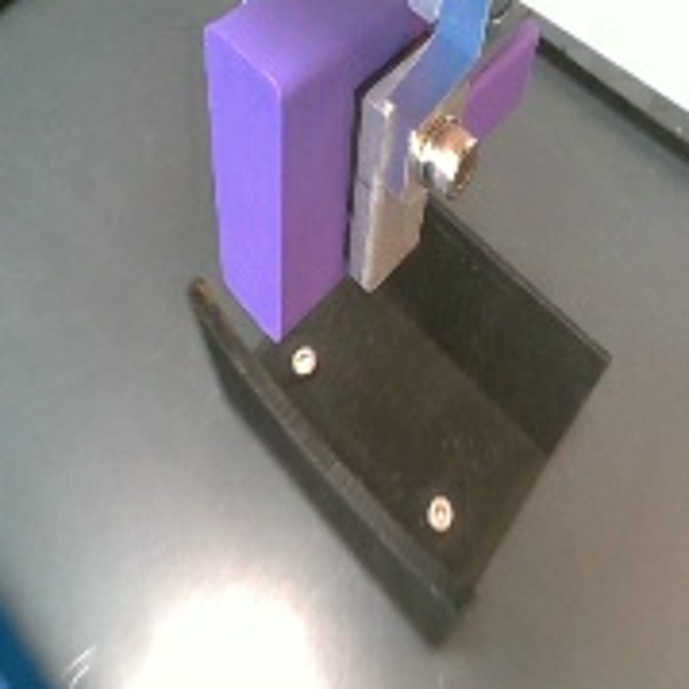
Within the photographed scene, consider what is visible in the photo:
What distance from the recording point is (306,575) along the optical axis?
0.810ft

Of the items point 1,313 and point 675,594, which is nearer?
point 675,594

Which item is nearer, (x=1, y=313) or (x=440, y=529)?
(x=440, y=529)

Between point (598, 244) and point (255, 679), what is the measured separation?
0.217 m

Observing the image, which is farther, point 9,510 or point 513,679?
point 9,510

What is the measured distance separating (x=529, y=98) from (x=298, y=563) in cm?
22.1

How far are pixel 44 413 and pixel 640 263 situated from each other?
0.286 m

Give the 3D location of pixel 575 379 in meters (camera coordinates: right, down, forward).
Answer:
(0.091, 0.010, 0.245)

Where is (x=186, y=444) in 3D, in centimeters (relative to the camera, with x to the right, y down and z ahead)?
(-7.1, 3.4, 26.5)

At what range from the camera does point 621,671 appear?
23.6 centimetres

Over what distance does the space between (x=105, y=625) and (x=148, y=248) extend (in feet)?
0.449

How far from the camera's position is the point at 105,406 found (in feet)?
0.889

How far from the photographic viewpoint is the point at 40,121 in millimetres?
328

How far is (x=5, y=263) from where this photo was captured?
0.297 metres

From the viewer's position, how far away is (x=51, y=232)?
303 millimetres

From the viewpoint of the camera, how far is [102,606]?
24.2 centimetres

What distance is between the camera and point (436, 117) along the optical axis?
0.382 feet

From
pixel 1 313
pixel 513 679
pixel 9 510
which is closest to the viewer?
pixel 513 679

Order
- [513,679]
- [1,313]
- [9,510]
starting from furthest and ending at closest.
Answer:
[1,313], [9,510], [513,679]

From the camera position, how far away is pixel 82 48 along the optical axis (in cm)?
34.7

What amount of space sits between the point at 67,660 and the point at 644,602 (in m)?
0.230

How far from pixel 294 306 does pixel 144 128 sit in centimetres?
22.8

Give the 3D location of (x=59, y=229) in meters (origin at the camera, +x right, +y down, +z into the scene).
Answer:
(-0.149, -0.045, 0.304)
